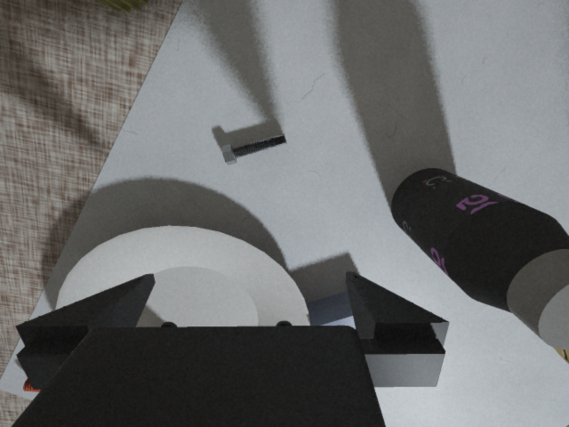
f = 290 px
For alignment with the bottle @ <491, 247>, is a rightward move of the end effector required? Yes.
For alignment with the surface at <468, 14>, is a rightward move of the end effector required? Yes.
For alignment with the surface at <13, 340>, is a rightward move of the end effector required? No.
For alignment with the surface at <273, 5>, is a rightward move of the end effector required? Yes.
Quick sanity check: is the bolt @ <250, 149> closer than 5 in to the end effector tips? Yes.
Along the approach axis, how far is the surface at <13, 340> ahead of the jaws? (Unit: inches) 1.4
